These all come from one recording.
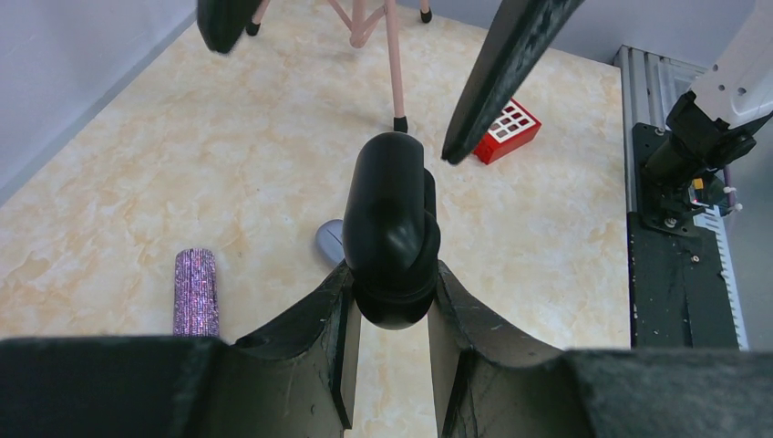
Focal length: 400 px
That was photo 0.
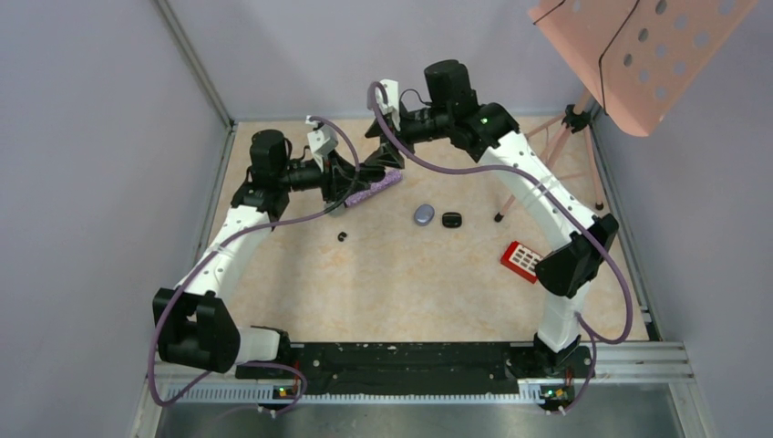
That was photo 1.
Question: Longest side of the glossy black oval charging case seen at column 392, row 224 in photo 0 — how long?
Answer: Roughly 6.4 cm.

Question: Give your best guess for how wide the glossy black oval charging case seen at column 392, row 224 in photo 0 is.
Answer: Around 2.8 cm, I'd say.

